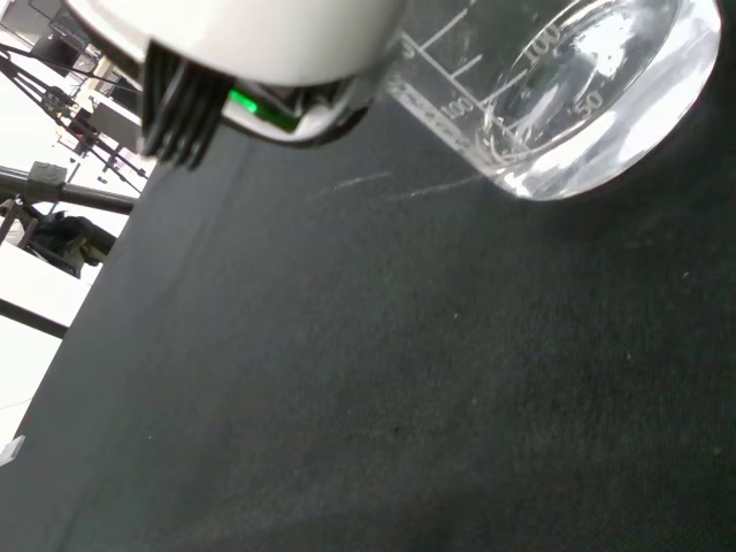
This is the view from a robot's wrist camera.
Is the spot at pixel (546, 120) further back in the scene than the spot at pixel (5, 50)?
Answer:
no
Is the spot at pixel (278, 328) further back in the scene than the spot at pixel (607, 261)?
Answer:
yes
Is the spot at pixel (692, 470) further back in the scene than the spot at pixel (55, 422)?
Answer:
no
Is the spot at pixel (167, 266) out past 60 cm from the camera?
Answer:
no
